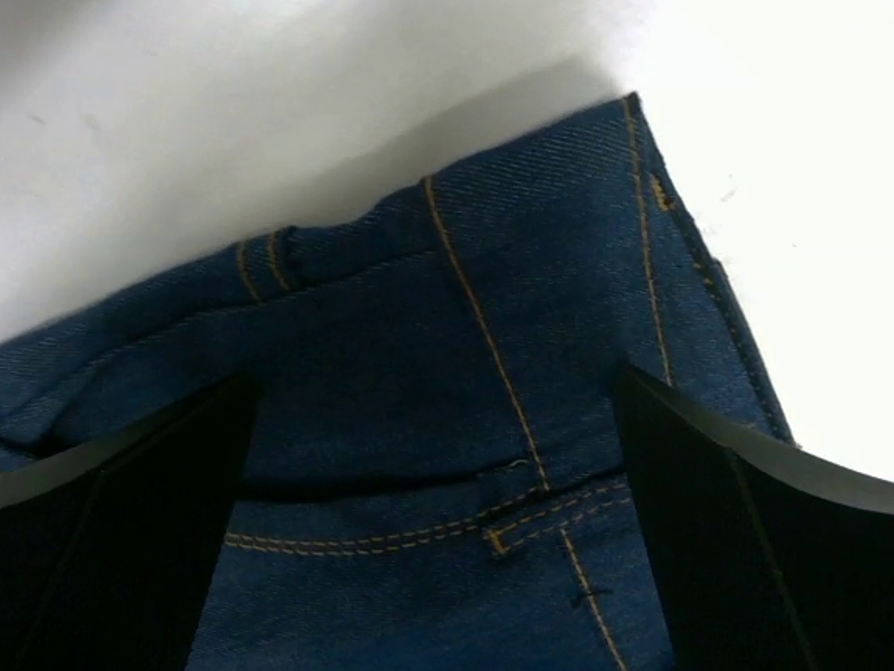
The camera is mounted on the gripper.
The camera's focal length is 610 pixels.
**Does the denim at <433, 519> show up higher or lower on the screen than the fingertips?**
lower

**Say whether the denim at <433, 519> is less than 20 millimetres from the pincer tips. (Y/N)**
N

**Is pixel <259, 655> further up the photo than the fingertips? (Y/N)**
N

